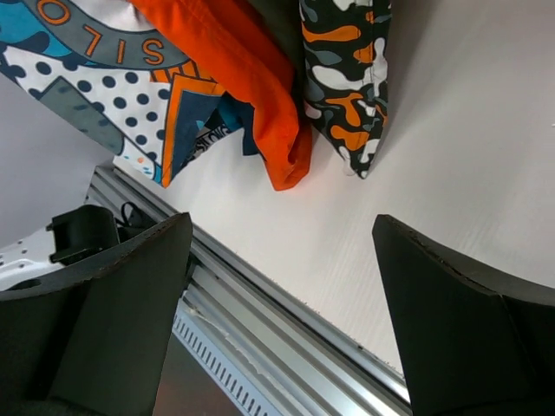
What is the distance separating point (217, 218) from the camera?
0.507 metres

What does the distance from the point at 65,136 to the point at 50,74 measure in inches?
19.99

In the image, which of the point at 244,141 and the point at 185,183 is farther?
the point at 185,183

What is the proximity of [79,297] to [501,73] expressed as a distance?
36.2 centimetres

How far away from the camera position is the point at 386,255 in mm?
137

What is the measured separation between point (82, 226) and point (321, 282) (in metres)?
0.311

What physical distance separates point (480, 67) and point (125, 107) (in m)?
0.324

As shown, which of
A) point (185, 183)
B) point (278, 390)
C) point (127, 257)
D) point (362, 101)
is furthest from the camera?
point (185, 183)

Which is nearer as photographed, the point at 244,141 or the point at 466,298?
the point at 466,298

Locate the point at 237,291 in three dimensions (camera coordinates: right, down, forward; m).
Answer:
(-0.063, 0.134, 0.457)

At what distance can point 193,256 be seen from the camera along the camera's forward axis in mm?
522

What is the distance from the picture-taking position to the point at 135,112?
307 mm

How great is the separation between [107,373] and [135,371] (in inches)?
0.64

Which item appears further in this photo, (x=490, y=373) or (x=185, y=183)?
(x=185, y=183)

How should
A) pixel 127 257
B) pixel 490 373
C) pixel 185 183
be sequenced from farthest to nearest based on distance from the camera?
pixel 185 183 → pixel 127 257 → pixel 490 373

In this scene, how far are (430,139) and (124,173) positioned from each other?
23.76 inches

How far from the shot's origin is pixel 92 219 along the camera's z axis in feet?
1.468

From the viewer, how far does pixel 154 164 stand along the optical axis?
1.124ft

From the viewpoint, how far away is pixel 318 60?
0.270 meters

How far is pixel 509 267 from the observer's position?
281mm

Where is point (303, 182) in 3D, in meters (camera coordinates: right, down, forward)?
(0.023, -0.011, 0.422)

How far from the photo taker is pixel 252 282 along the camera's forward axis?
0.444m

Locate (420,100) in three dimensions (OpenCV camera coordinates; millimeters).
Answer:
(137, -90, 351)
